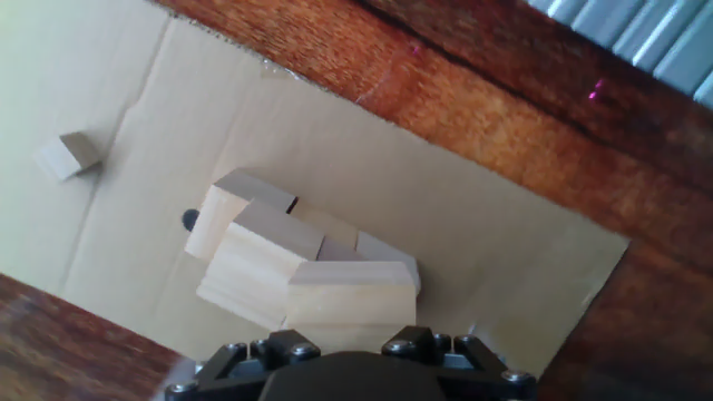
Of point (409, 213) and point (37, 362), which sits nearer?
point (409, 213)

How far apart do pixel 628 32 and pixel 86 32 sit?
0.436 meters

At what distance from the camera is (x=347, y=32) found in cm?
40.8

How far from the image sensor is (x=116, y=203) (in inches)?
17.76

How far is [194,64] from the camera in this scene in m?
0.416

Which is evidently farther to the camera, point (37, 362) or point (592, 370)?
point (37, 362)

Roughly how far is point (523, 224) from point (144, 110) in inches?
13.33

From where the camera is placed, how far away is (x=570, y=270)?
44.8cm

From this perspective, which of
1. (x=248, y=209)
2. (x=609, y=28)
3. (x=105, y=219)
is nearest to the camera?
(x=248, y=209)

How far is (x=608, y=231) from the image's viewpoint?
43.9cm

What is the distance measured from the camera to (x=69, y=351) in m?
0.504

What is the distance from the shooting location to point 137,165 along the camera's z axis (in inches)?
17.34

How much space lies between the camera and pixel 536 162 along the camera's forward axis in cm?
42.8

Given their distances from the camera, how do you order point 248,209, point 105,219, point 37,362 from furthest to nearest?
point 37,362 > point 105,219 > point 248,209

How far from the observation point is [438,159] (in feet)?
1.401

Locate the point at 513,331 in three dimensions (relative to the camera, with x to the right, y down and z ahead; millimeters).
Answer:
(141, 125, 466)

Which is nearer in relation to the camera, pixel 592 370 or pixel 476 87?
pixel 476 87

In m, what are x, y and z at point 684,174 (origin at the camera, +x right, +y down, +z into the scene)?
(0.272, -0.018, 0.424)

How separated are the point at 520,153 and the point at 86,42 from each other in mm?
372

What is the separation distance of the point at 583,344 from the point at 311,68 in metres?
0.351

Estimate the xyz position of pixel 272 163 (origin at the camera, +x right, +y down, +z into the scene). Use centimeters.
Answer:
(-7.5, -2.8, 43.4)

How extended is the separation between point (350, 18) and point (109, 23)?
7.71 inches

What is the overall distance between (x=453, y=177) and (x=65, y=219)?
0.351m
